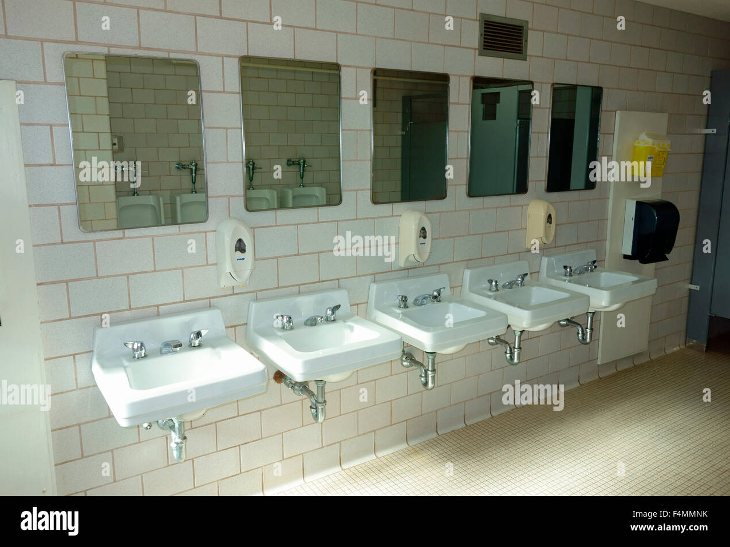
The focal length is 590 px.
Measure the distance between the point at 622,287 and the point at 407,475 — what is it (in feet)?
5.17

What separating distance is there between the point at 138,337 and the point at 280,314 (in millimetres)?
615

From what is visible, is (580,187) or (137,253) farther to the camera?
(580,187)

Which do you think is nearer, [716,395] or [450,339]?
[450,339]

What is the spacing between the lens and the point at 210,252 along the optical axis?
247cm

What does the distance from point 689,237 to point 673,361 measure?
992 mm

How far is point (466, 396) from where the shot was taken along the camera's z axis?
3479 millimetres

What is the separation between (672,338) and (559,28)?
2743 millimetres

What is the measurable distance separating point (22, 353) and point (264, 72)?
1437mm

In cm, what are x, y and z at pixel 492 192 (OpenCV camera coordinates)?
(73, -46, 336)

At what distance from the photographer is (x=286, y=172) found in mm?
2611

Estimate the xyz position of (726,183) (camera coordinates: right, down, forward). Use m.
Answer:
(2.75, -0.68, 4.49)

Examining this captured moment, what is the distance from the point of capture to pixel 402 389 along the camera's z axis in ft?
10.4

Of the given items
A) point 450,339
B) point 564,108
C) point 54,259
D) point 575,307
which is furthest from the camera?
point 564,108

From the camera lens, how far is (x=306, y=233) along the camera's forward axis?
8.89 feet

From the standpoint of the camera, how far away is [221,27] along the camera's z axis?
7.70ft

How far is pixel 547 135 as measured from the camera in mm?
3552

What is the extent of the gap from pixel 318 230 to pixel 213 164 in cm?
57

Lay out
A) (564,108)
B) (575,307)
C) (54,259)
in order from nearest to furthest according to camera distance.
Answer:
(54,259) → (575,307) → (564,108)

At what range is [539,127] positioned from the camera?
351 cm

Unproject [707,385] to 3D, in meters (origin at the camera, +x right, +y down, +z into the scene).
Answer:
(2.41, 0.79, 4.16)

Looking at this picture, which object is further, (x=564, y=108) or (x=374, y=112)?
(x=564, y=108)

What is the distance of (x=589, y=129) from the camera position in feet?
12.4
